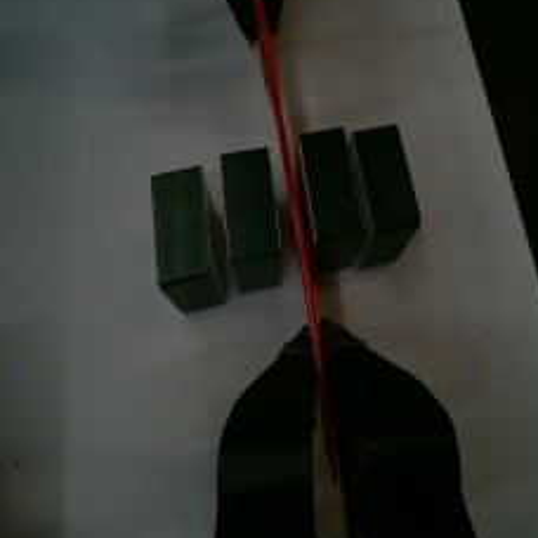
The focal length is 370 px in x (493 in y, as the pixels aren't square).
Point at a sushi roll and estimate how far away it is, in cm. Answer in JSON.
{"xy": [194, 239], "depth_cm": 11.8}
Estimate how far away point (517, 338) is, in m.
0.144
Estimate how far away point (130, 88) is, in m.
0.169
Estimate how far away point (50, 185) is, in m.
0.157
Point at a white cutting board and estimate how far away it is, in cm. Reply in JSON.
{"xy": [119, 107], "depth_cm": 16.7}
